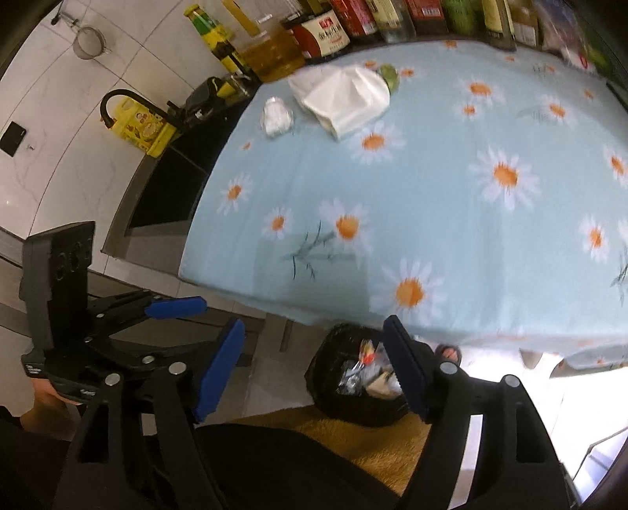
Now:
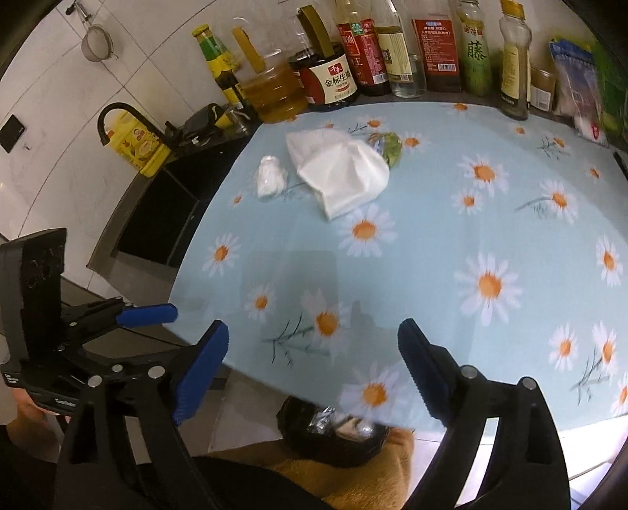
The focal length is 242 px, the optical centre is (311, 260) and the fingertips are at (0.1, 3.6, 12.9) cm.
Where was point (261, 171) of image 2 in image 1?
[267, 111]
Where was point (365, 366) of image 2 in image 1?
[394, 262]
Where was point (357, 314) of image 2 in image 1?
[377, 214]
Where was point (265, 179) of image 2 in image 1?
[271, 116]
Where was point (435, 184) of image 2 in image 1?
[434, 100]
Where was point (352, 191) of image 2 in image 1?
[356, 108]
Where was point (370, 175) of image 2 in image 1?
[371, 93]
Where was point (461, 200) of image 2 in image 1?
[462, 110]
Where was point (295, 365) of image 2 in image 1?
[318, 276]
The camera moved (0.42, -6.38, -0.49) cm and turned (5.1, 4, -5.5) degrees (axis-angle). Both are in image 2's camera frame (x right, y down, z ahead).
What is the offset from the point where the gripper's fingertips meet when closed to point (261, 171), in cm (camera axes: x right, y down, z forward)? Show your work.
In image 1: (267, 111)
Lens distortion: too large to triangulate
Estimated depth ≈ 28.4 cm
Right of the camera ≈ -6.3 cm
Down from the camera ≈ -11.1 cm
Offset = (right, down, depth) − fingertips = (-6.3, -11.1, 28.4) − (0.1, 3.6, 12.9) = (-6.4, -14.7, 15.5) cm
Would closing now pinch that exact spot? no
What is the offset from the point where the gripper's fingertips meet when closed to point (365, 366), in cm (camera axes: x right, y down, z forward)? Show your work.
In image 1: (394, 262)
Lens distortion: too large to triangulate
Estimated depth ≈ 18.0 cm
Right of the camera ≈ 4.4 cm
Down from the camera ≈ 8.6 cm
Offset = (right, down, depth) − fingertips = (4.4, 8.6, 18.0) − (0.1, 3.6, 12.9) = (4.3, 5.0, 5.1) cm
Would closing now pinch that exact spot? no
